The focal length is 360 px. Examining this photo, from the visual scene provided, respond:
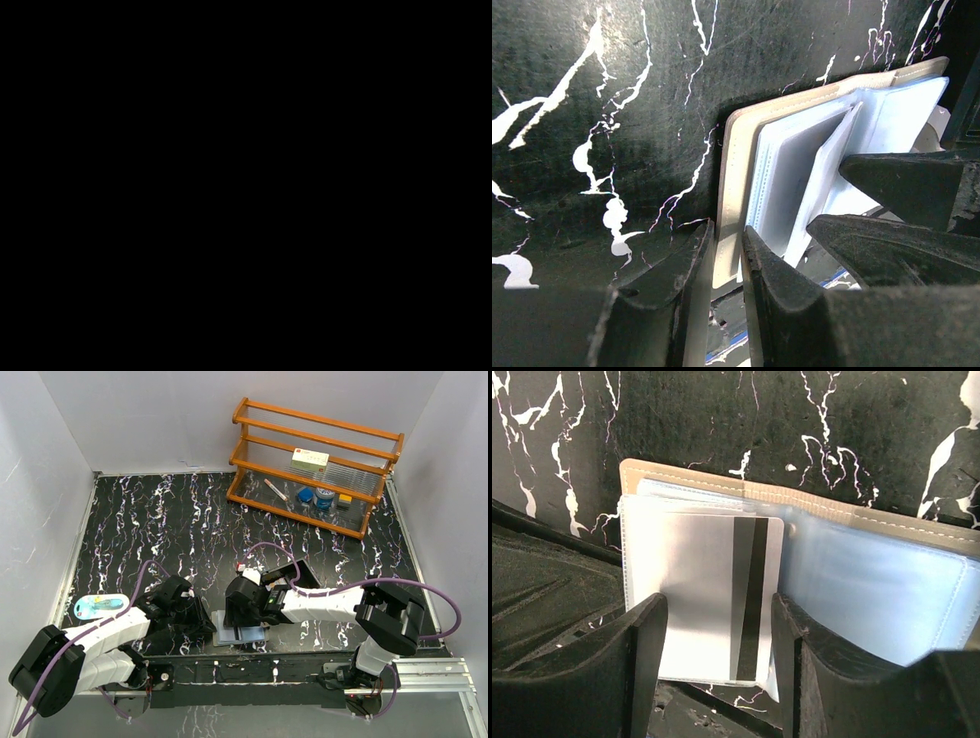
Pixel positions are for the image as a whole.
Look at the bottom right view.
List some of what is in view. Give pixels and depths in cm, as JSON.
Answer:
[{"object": "thin silvery rectangular credit card", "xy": [698, 564], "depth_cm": 16.0}, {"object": "card holder", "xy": [896, 581], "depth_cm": 12.3}]

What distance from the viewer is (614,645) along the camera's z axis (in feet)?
0.29

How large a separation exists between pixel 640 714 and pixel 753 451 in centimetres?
9.8

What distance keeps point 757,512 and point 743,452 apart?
0.94 inches

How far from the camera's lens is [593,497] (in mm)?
181

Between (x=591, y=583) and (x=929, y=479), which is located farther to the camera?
(x=591, y=583)

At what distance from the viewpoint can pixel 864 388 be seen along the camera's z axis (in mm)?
113

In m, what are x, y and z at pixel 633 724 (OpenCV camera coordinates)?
(-0.028, 0.046, 0.095)

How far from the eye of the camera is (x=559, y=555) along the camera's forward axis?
0.467 ft

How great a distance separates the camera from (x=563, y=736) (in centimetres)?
5.9

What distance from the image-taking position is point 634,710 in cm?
9.6

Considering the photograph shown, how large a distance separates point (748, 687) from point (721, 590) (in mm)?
62

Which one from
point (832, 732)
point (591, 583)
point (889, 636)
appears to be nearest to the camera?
point (832, 732)

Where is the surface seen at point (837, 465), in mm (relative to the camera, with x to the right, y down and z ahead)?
(36, -31, 126)

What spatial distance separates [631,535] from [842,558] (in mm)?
93

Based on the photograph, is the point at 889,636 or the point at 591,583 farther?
the point at 591,583

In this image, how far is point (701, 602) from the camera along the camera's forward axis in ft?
0.54

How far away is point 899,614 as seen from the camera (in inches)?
4.97
